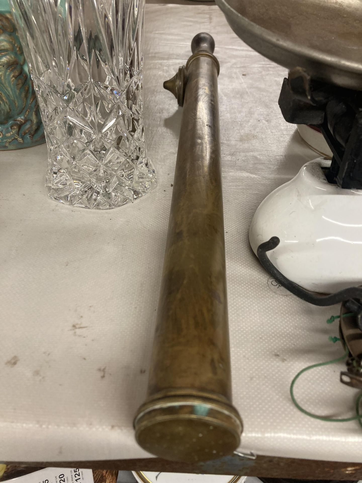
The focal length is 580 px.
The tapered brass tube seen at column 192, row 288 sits 41.8 cm from the camera.
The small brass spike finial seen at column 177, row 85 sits 72.0 cm from the camera.
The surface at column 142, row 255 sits 53.5 cm from the camera.
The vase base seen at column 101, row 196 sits 58.4 cm from the camera.
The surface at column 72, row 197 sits 58.7 cm from the camera.
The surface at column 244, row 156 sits 67.6 cm from the camera.
